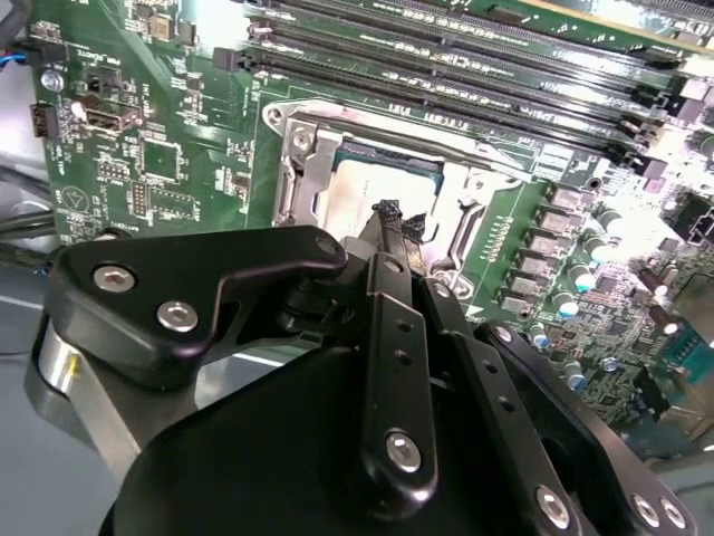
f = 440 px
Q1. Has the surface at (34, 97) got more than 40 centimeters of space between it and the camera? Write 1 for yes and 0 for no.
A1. 0

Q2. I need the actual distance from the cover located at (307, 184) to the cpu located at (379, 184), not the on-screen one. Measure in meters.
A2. About 0.029 meters.

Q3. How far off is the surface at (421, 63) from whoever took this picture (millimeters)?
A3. About 152 millimeters.

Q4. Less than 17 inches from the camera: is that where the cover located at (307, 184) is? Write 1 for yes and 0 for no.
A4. 1

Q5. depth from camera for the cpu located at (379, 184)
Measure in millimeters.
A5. About 171 millimeters.

